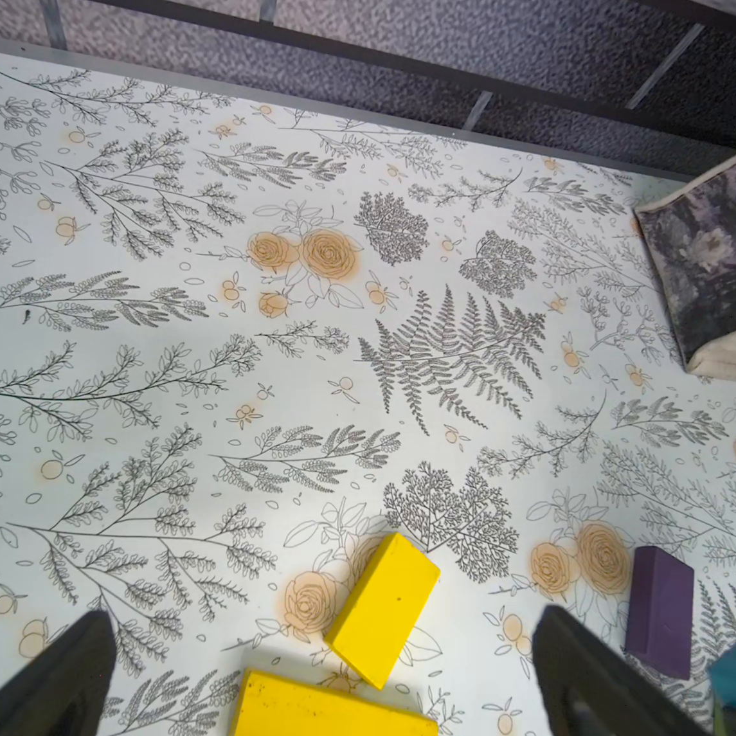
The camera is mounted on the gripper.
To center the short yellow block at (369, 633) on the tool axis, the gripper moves 2.5 centimeters to the right and 10.3 centimeters down.
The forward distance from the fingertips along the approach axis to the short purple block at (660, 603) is 10.7 centimeters.
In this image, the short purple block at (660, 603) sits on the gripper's right.
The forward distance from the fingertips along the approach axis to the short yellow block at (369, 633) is 7.1 centimeters.
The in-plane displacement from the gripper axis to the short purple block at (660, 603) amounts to 19.9 centimeters to the right and 13.2 centimeters down.
